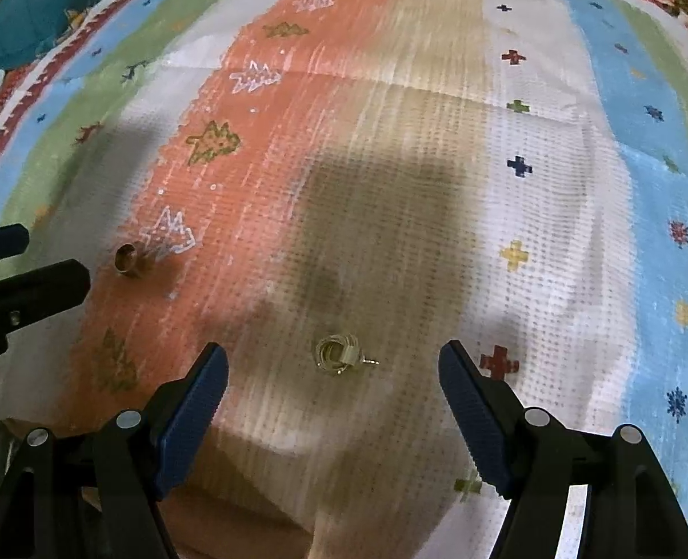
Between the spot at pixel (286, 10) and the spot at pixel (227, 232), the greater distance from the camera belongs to the spot at pixel (286, 10).
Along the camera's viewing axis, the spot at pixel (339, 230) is 179 millimetres out.
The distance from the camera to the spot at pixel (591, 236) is 163 millimetres.
